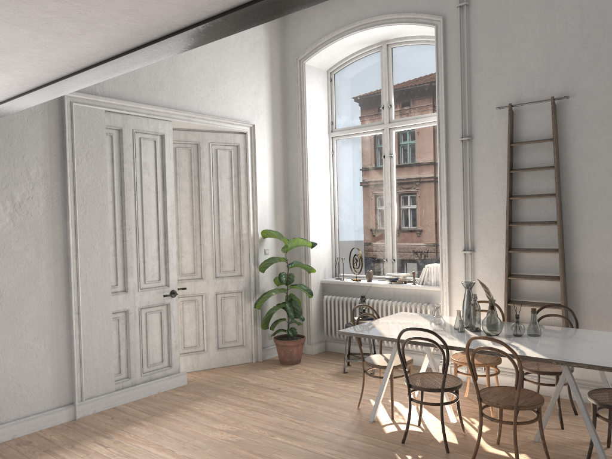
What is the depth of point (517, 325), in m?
4.057
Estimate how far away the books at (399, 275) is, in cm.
640.1
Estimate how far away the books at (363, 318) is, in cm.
607.6
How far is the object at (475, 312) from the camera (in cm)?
433.3
